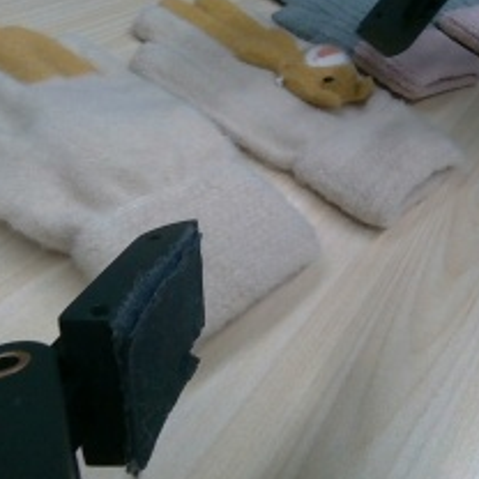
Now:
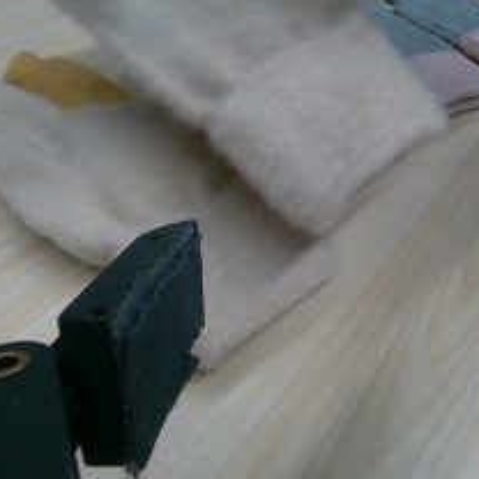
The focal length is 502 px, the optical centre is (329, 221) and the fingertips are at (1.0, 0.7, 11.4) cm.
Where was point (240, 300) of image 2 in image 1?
[214, 286]
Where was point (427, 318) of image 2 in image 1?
[408, 304]
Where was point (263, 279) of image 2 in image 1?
[238, 264]
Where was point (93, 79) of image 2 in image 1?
[54, 50]
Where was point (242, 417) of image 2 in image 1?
[217, 410]
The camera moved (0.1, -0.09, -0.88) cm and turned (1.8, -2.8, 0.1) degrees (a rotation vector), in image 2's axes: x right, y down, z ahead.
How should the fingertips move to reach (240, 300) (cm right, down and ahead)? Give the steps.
Same point in image 1: (214, 286)
Lens distortion: small
With the camera's turn undone = (214, 286) rotated by (-1.8, 2.8, -0.1) degrees = (239, 302)
Disparity in y = 302 - 300 = 2 px, too small to triangulate
Estimated depth: about 18.2 cm
Right of the camera = (x - centre x) * depth / focal length = (240 - 329) * 18.2 / 502 = -3.2 cm
Down from the camera = (y - centre y) * depth / focal length = (300 - 221) * 18.2 / 502 = 2.9 cm
Offset = (right, down, depth) - fingertips = (-3.2, 2.9, 18.2) - (1.0, 0.7, 11.4) = (-4.2, 2.2, 6.8) cm
If I closed now, would that point be between the fingertips? no
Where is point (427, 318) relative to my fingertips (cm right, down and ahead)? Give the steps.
Same point in image 1: (408, 304)
Lens distortion: small
With the camera's turn undone = (408, 304) rotated by (-1.8, 2.8, -0.1) degrees = (434, 321)
Disparity in x = 434 - 427 = 7 px, too small to triangulate
Estimated depth: about 20.0 cm
Right of the camera = (x - centre x) * depth / focal length = (427 - 329) * 20.0 / 502 = 3.9 cm
Down from the camera = (y - centre y) * depth / focal length = (318 - 221) * 20.0 / 502 = 3.9 cm
Offset = (right, down, depth) - fingertips = (3.9, 3.9, 20.0) - (1.0, 0.7, 11.4) = (2.9, 3.2, 8.6) cm
If I closed now, would that point be between the fingertips? no
